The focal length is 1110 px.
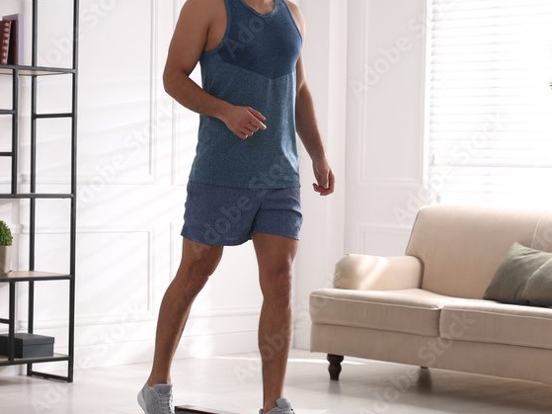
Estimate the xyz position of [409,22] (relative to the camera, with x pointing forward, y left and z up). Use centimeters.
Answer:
(650, -79, 109)

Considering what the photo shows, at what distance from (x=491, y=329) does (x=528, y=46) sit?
1887mm

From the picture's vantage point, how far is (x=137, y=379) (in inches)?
218

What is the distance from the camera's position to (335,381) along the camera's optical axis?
546cm

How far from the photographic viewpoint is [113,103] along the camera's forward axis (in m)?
6.08

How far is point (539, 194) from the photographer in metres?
5.89

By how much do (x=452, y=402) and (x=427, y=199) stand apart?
1792 mm

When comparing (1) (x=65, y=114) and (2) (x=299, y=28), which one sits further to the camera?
(1) (x=65, y=114)

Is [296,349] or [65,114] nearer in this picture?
[65,114]

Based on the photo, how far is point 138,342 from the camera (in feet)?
20.3

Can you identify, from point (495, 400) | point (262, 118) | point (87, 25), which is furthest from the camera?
point (87, 25)

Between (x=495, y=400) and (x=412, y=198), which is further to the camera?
(x=412, y=198)

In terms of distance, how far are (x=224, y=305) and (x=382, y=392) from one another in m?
1.73

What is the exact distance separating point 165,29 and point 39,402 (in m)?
2.37

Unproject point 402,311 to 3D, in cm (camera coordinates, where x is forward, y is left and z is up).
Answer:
(512, -59, -48)

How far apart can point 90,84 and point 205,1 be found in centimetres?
254

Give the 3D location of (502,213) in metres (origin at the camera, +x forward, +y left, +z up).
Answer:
(5.68, -1.17, -0.04)

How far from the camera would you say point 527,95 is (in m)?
5.96

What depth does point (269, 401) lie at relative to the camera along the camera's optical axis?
11.7 ft

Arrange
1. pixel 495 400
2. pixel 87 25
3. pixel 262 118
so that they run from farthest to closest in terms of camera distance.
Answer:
pixel 87 25 > pixel 495 400 > pixel 262 118

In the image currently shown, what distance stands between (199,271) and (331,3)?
3.42 m

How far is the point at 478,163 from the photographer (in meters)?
6.20

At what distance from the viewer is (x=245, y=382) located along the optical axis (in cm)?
545
